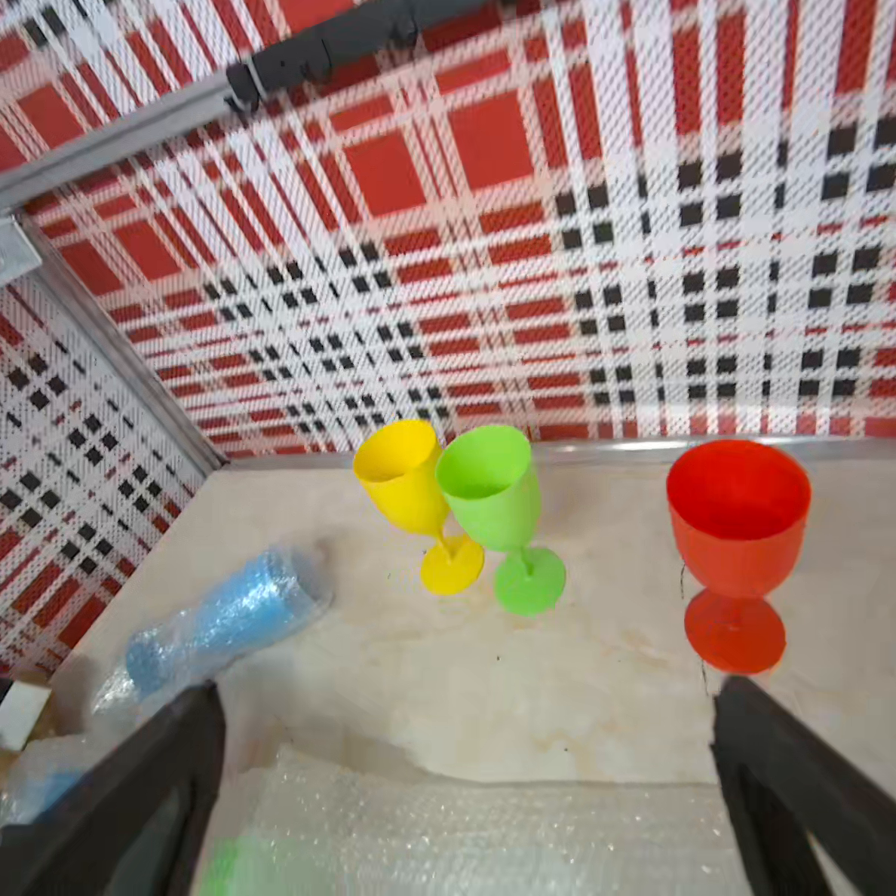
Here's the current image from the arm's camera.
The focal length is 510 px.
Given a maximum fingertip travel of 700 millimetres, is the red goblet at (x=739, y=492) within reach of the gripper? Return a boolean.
True

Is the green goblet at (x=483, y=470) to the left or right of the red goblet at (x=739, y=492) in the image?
Left

